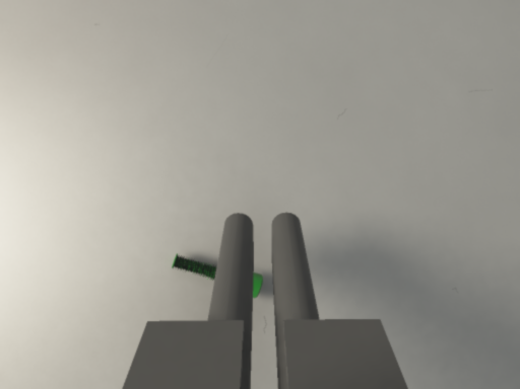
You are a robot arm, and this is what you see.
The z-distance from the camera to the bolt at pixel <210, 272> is 12.5 cm.
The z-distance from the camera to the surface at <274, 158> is 14.5 cm.
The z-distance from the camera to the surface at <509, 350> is 14.8 cm.
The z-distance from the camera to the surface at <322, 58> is 15.8 cm.
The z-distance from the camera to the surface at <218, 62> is 14.8 cm.
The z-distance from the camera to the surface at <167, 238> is 13.1 cm.
